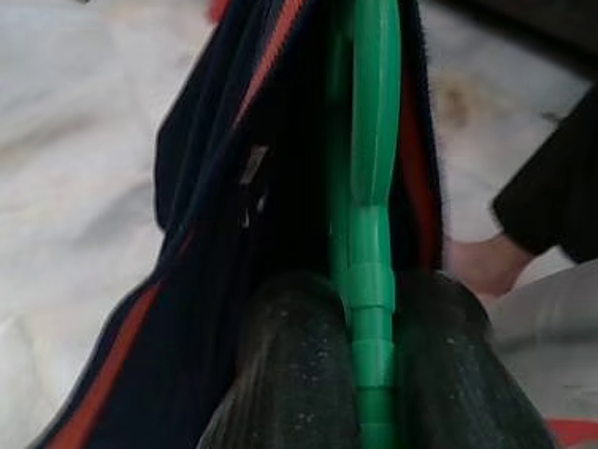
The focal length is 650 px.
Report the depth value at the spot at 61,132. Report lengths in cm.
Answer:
Its depth is about 108.6cm.
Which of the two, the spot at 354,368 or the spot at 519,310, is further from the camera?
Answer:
The spot at 519,310 is further.
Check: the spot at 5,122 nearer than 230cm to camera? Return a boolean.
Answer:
true
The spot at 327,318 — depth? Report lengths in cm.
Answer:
7.3cm.
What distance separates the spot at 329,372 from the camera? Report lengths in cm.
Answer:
Estimated at 6.5cm.
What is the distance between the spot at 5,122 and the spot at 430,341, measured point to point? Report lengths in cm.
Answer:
That's roughly 113.2cm.
